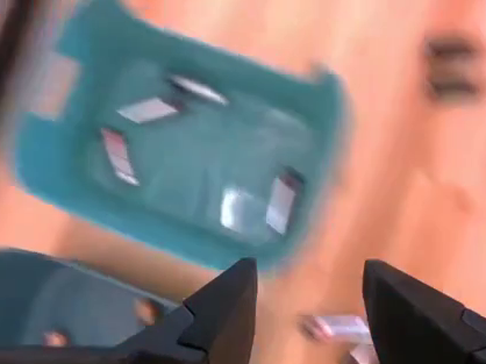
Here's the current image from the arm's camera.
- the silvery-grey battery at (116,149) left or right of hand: Left.
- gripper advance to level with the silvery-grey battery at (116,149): 20.8 cm.
